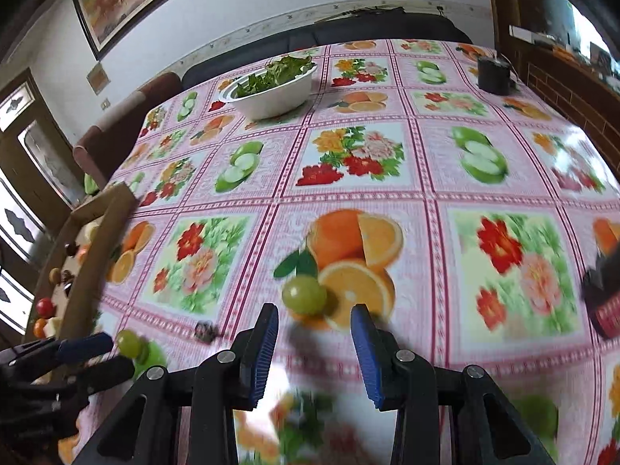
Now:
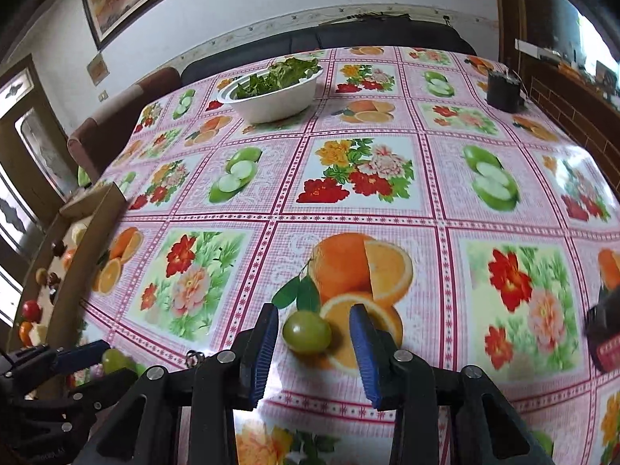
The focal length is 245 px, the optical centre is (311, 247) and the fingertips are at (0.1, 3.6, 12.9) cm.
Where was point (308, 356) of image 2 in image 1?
[306, 318]
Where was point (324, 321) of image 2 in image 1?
[321, 287]
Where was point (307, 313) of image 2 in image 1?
[305, 278]
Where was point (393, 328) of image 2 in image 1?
[385, 290]
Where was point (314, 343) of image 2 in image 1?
[311, 306]
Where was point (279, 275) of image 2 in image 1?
[280, 249]
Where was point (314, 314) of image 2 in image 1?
[312, 278]
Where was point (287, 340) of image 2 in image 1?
[287, 304]
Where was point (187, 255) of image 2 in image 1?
[197, 240]
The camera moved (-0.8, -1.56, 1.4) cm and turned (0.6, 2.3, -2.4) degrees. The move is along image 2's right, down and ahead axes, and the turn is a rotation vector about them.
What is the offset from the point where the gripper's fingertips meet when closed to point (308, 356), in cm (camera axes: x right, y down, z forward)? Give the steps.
Match in image 1: (306, 318)
Lens distortion: too large to triangulate
Depth ≈ 12.1 cm
Right of the camera ≈ -0.2 cm
Down from the camera ≈ 5.8 cm
Offset = (right, down, depth) − fingertips = (-0.2, 5.8, 12.1) − (0.1, 3.6, 12.9) = (-0.3, 2.2, -0.8) cm
Would the fingertips close on that exact spot? no
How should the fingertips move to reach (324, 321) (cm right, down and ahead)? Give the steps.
Match in image 1: (321, 287)
Lens distortion: too large to triangulate
Depth ≈ 11.8 cm
Right of the camera = (x − centre x) × depth / focal length = (324 − 311) × 11.8 / 245 = 0.6 cm
Down from the camera = (y − centre y) × depth / focal length = (321 − 247) × 11.8 / 245 = 3.6 cm
Offset = (right, down, depth) − fingertips = (0.6, 3.6, 11.8) − (0.1, 3.6, 12.9) = (0.5, 0.0, -1.1) cm
Would the fingertips close on that exact spot? yes
